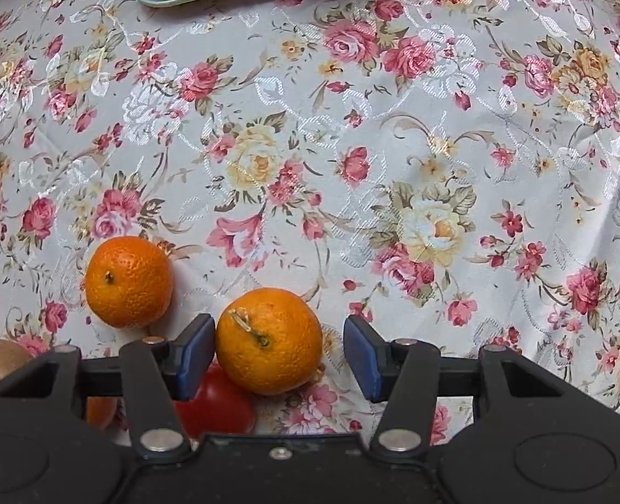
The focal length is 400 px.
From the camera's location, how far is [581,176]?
168 mm

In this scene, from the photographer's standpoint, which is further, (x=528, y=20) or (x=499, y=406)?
(x=528, y=20)

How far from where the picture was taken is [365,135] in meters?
0.18

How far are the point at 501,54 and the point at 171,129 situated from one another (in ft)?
0.57

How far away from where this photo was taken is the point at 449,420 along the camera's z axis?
0.16 metres

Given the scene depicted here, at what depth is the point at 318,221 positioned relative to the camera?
0.17 metres

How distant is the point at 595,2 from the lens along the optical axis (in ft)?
0.57

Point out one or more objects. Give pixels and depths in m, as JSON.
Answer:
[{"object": "mandarin", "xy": [269, 340], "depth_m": 0.124}, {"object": "tomato", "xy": [218, 403], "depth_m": 0.142}, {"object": "worktop", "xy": [381, 96], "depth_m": 0.178}]

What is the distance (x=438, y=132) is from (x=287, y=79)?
0.08 m

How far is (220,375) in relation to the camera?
14.8 cm

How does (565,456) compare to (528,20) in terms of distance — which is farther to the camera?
(528,20)

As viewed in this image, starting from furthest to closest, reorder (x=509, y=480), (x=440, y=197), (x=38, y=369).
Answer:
(x=440, y=197) → (x=38, y=369) → (x=509, y=480)

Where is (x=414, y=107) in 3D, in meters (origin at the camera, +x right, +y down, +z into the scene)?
(0.050, -0.067, 0.177)

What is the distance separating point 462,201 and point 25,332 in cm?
22.9

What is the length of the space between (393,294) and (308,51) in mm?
123

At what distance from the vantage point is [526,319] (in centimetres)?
16.4

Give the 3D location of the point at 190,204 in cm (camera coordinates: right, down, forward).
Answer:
(-5.4, -2.1, 17.8)

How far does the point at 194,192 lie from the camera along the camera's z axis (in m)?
0.18
